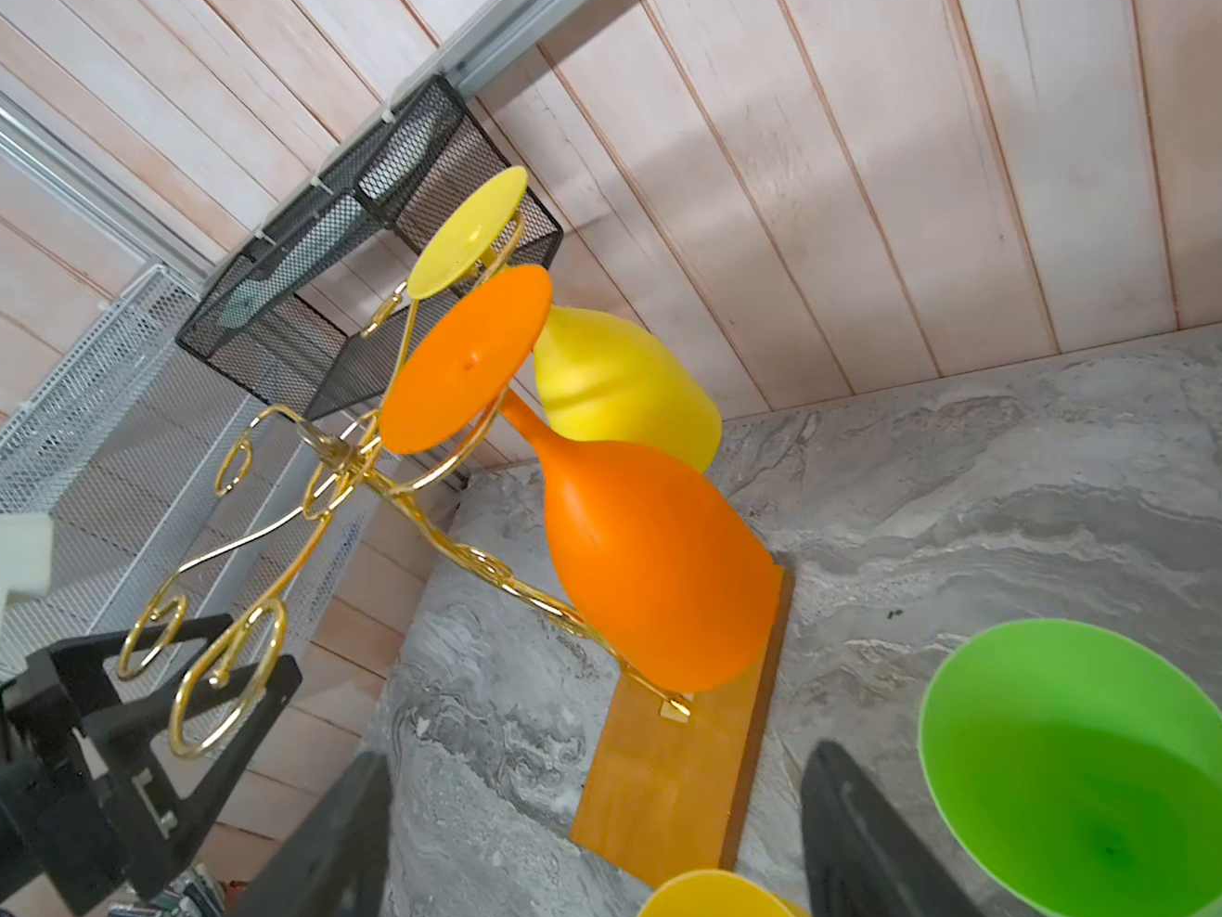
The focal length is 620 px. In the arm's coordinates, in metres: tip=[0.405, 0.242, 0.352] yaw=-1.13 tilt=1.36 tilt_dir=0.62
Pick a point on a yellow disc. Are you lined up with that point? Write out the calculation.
Yellow disc: at (478, 220)
Going straight down, the gripper lands: below the image
Offset right in the image ≈ -0.059 m
Offset up in the image ≈ 0.242 m
Image right, in the arm's axes = (cos(yaw), sin(yaw)) = (cos(-1.13), sin(-1.13)) = (0.427, -0.904)
Image up, in the arm's axes = (-sin(yaw), cos(yaw)) = (0.904, 0.427)
Move = offset right × image right + offset up × image up = -0.059 × (0.427, -0.904) + 0.242 × (0.904, 0.427) = (0.194, 0.157) m
New position = tip + move = (0.405, 0.242) + (0.194, 0.157) = (0.599, 0.399) m
Length of the move = √(0.194² + 0.157²) = 0.250 m
Lined up (within 0.02 m)? 0.250 ≥ 0.02, so no
